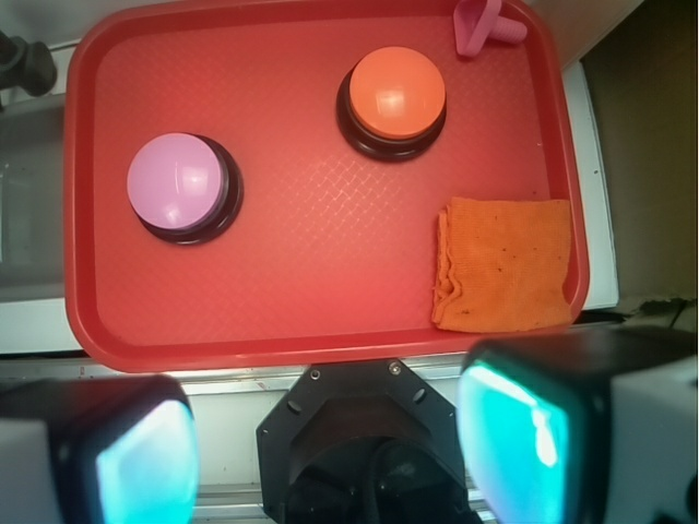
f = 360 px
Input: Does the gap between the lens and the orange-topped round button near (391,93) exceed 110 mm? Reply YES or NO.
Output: YES
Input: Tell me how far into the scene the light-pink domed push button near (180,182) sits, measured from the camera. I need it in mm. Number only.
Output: 253
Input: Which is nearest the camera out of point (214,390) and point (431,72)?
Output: point (431,72)
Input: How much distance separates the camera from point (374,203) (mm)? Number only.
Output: 292
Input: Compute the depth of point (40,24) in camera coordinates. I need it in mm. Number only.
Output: 292
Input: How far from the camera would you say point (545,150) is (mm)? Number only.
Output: 297
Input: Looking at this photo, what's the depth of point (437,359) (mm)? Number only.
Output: 290
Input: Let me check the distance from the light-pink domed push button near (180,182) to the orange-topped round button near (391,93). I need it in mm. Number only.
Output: 161
